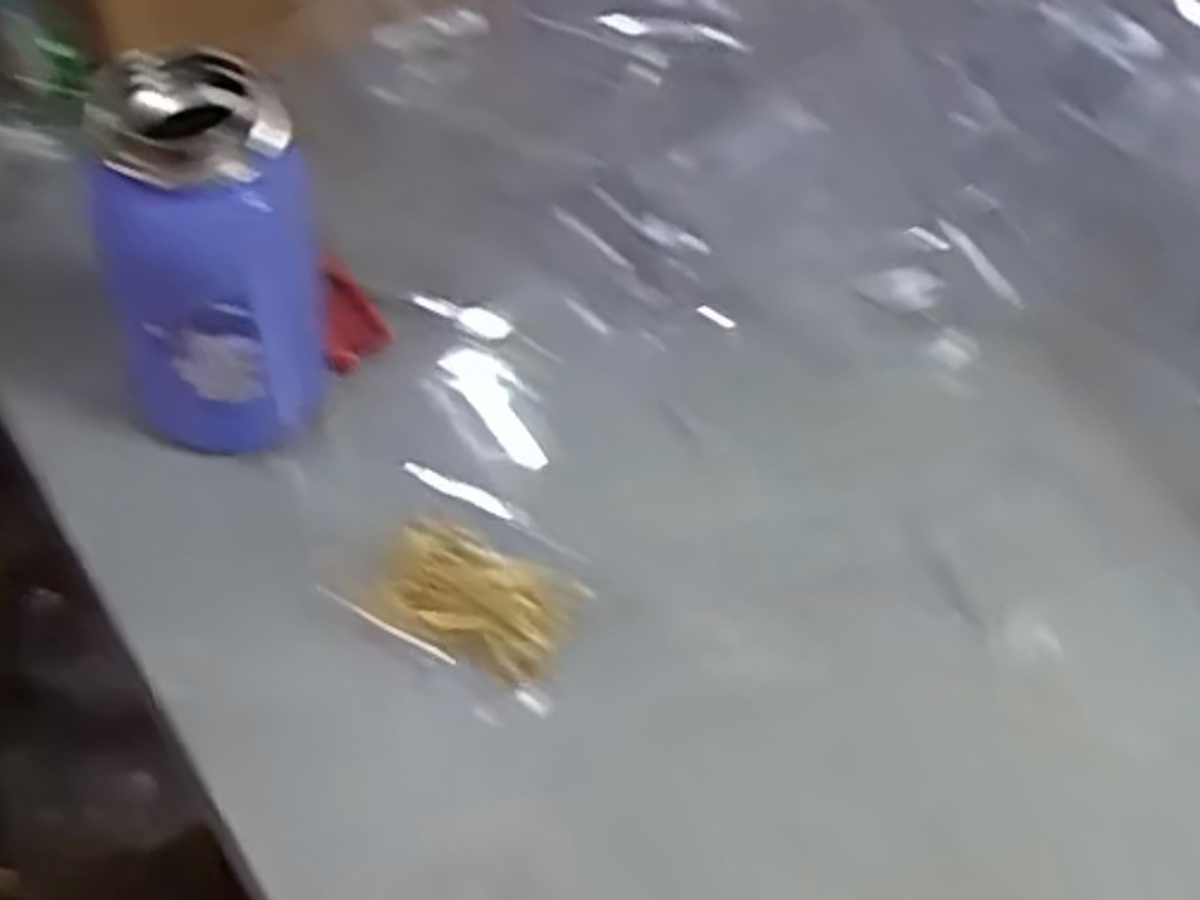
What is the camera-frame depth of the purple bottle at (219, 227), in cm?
50.5
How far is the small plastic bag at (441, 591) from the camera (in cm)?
50.6
